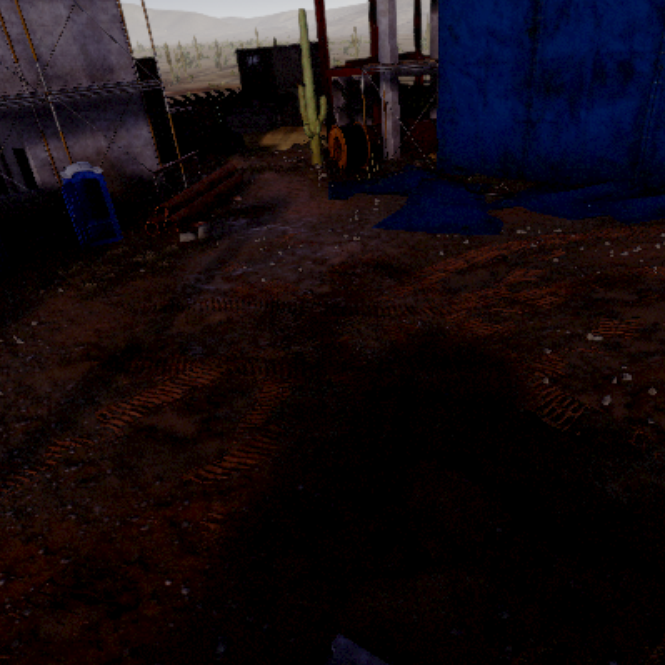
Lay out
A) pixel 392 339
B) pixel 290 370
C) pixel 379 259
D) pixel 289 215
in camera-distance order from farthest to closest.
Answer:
pixel 289 215 > pixel 379 259 > pixel 392 339 > pixel 290 370

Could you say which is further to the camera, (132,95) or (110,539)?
(132,95)

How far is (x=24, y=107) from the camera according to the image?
18.8 m

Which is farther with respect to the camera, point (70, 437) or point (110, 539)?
point (70, 437)

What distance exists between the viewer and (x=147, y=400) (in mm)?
9390

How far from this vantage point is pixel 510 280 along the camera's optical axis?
41.2 feet

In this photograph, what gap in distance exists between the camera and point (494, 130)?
21066 mm

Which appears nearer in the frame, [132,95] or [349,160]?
[132,95]

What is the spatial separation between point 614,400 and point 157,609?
23.1 feet

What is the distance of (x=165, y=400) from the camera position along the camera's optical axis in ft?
30.8

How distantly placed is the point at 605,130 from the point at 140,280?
15765mm

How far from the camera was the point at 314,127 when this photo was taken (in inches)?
1043

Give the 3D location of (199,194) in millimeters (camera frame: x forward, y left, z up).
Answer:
(20414, 4853, 4984)

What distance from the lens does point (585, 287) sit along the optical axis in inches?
465

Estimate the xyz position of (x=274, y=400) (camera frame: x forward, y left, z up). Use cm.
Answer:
(927, 100, -122)

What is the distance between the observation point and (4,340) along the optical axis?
12.3 metres

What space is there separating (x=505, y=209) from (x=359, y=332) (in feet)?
30.4

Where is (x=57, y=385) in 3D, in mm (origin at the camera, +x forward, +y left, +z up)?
(10211, 5162, -1042)

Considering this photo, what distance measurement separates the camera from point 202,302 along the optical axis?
43.3 ft

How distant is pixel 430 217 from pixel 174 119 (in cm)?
1849

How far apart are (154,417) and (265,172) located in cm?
1976

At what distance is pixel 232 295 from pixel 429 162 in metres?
13.6

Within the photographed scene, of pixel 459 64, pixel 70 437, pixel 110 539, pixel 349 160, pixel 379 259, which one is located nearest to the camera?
pixel 110 539
